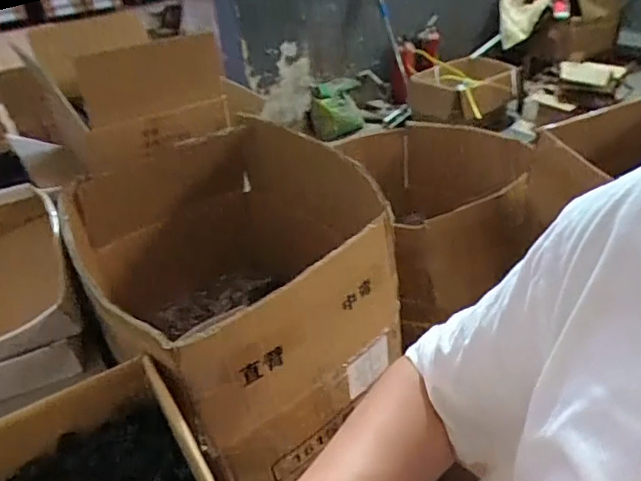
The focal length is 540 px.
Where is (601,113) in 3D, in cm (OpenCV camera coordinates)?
(46.5, -21.0, 89.8)

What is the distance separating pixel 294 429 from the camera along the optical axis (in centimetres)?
66.5

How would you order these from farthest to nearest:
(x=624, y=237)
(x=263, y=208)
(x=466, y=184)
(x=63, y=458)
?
(x=466, y=184)
(x=263, y=208)
(x=63, y=458)
(x=624, y=237)

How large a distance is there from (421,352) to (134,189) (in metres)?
0.810

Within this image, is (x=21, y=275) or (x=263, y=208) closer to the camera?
(x=21, y=275)

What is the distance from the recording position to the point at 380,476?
315mm

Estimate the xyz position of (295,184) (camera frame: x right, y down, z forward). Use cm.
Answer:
(-4.9, -11.0, 106.0)

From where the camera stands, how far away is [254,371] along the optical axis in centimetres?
58.5

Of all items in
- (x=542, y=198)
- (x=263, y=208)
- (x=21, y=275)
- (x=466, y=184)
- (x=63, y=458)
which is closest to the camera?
(x=63, y=458)

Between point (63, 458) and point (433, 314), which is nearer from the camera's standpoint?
point (63, 458)

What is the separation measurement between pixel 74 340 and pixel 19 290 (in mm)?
227

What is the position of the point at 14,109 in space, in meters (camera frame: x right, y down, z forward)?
(-1.389, -0.594, 2.474)

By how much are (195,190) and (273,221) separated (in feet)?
0.675

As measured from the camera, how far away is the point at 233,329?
54.0 centimetres

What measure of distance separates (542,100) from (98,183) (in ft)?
7.405

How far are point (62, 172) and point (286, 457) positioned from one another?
697 mm

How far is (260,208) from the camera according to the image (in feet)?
3.801

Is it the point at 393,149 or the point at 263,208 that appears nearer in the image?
the point at 263,208

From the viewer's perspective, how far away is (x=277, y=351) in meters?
0.595

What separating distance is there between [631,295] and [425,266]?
0.736 m

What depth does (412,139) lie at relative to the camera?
4.385 ft

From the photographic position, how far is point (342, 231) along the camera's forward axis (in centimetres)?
124.4

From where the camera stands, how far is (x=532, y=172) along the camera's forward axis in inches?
36.45
